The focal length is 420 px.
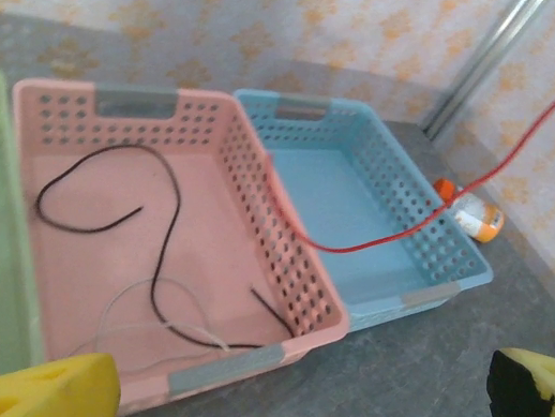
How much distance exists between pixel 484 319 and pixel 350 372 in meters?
0.22

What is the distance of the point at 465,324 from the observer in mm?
488

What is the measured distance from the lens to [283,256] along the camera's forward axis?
39.4cm

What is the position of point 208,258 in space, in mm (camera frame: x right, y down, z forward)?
(-67, 49, 415)

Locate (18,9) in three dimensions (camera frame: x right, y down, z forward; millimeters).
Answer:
(-258, -199, 432)

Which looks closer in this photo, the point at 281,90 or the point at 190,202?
the point at 190,202

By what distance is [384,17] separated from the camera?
1.964 feet

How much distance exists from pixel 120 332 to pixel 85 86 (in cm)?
22.6

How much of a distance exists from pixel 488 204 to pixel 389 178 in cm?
16.2

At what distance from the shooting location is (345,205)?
54.9cm

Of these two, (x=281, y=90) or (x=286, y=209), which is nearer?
(x=286, y=209)

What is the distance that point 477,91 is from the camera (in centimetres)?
74.6

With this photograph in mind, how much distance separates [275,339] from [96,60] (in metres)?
0.38

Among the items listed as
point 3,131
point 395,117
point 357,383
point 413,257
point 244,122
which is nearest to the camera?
point 3,131

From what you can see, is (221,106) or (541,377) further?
(221,106)

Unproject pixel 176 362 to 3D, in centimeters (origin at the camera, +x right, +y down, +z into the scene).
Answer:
(-8.1, 12.4, 33.8)

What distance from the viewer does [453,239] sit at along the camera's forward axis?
1.541 ft

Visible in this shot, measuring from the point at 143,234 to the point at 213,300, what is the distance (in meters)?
0.09

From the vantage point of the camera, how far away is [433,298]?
37.7cm

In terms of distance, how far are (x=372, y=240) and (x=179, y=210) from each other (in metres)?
0.24

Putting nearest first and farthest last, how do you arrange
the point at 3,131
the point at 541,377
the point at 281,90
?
the point at 541,377 < the point at 3,131 < the point at 281,90

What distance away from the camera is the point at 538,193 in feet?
2.18

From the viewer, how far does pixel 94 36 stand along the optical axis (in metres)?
0.48
